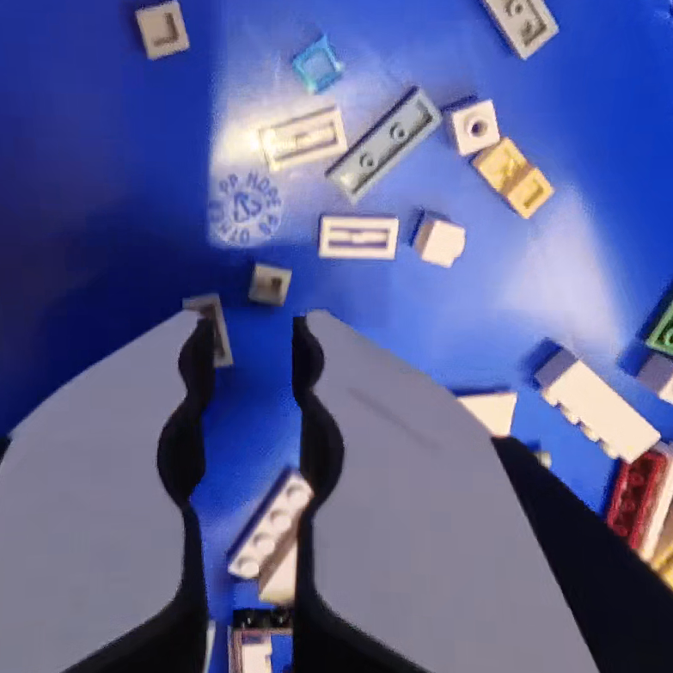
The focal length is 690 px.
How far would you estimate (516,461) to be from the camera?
0.093 m

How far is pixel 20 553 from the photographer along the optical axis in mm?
73

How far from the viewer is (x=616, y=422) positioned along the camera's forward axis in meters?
0.171

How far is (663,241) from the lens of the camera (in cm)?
16.4

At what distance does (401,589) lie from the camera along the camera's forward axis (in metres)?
0.074

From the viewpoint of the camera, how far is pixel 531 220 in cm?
15.6

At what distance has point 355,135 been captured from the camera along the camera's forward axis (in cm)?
14.3
